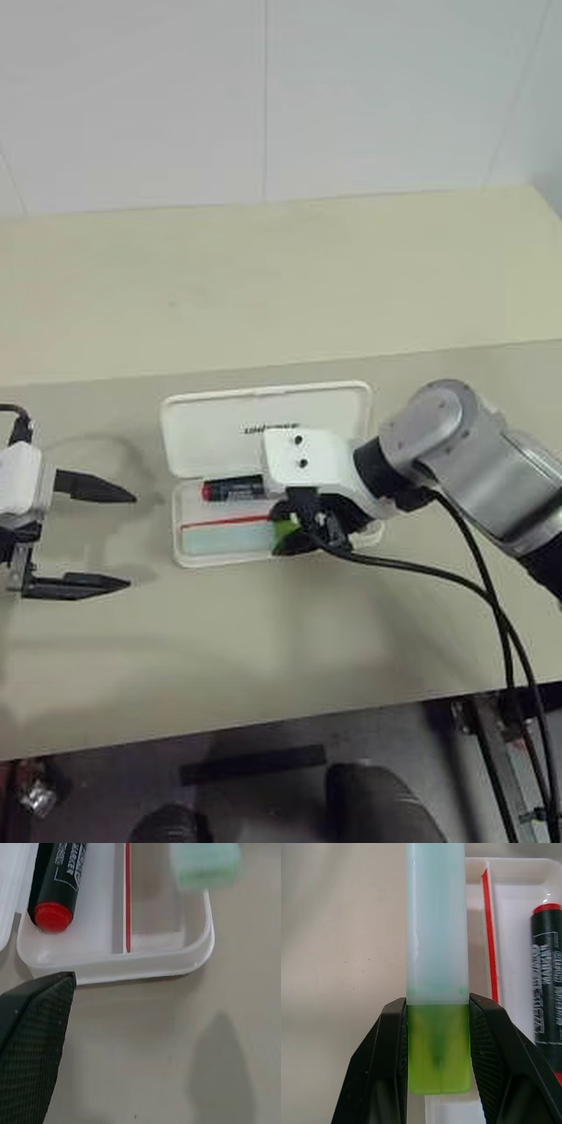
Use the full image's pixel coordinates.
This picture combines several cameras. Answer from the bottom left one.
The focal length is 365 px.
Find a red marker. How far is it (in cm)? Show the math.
Location: (66, 851)
Endpoints: (53, 846), (85, 855)
Apparent size = √((85 - 53)² + (855 - 846)²) = 33 px
Real size ≈ 1.6 cm
Depth = focal length × real size / apparent size = 365 × 1.6 / 33 = 17.7 cm
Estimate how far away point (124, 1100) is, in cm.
14.1
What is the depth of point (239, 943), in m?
0.175
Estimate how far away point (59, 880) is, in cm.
17.2
